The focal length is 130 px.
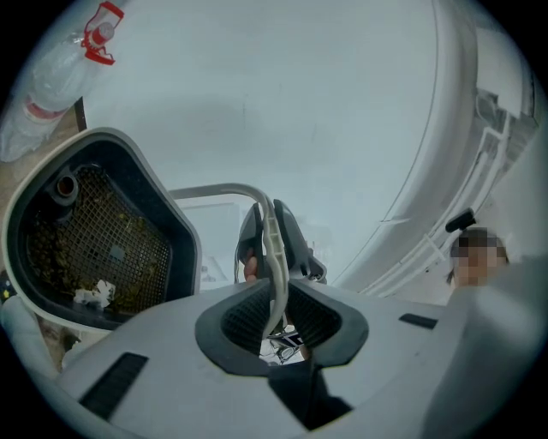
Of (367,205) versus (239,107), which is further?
(367,205)

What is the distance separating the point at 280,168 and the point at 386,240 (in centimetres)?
71.3

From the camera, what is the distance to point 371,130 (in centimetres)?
32.7

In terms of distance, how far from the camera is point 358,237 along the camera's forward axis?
0.582 m

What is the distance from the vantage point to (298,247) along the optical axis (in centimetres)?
14.4

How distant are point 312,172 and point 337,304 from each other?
16.64 inches

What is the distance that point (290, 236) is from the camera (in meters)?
0.141

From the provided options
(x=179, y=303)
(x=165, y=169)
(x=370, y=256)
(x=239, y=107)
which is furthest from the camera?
(x=370, y=256)

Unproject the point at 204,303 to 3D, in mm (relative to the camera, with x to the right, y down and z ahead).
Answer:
(-42, 50, 63)

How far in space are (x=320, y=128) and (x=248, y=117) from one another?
0.727 ft

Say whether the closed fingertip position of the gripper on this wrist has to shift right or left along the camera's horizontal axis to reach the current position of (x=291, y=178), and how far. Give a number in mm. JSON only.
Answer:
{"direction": "right", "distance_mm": 50}

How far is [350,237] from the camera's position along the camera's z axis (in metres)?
0.577

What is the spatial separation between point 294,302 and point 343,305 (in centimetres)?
4.9

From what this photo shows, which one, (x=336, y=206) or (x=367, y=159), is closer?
(x=367, y=159)

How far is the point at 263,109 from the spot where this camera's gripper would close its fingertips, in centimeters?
42.9

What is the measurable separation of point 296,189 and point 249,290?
1.356ft

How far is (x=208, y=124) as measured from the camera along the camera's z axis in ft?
1.100

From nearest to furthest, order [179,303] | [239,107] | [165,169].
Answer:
[179,303] → [239,107] → [165,169]

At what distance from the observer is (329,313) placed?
0.062 m

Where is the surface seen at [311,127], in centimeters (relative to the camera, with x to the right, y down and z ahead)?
(11.1, -27.7, 34.0)

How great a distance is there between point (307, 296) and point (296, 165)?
403mm

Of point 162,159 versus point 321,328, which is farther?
point 162,159

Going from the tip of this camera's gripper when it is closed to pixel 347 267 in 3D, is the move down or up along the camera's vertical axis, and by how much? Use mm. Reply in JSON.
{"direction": "down", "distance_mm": 259}

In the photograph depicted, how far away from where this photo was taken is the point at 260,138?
36.4cm

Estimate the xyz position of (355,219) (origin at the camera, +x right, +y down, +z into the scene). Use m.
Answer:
(0.361, 0.008, 0.523)

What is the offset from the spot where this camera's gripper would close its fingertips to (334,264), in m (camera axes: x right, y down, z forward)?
(0.340, 0.219, 0.584)

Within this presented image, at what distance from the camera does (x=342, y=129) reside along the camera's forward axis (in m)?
0.335
